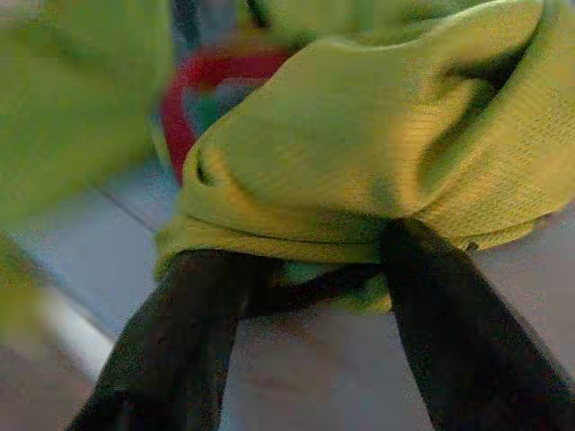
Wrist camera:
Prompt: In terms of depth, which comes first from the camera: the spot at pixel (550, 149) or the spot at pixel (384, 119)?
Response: The spot at pixel (384, 119)

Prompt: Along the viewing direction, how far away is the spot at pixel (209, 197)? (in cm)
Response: 7.9 cm

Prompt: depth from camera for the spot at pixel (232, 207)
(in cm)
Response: 7.9 cm

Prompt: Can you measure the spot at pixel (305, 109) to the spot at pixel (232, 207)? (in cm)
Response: 2.6 cm

